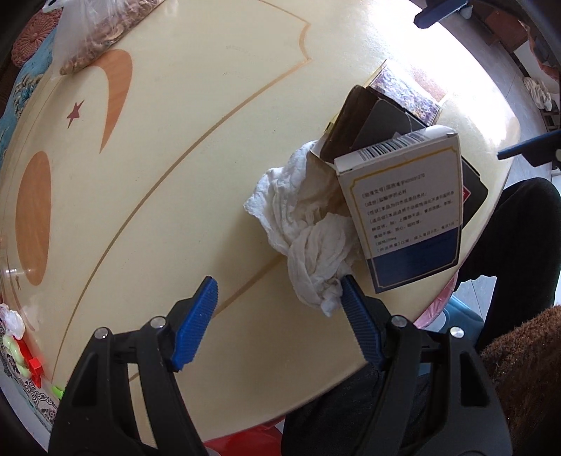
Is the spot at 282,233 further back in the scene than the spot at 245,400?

no

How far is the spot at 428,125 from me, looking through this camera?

11.4cm

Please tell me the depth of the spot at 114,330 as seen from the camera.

14.3cm

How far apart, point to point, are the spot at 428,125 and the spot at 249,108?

13.0cm

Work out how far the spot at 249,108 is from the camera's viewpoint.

13.8cm

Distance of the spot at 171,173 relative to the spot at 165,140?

2.9cm

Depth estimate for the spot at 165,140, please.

14.0cm

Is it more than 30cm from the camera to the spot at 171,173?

no

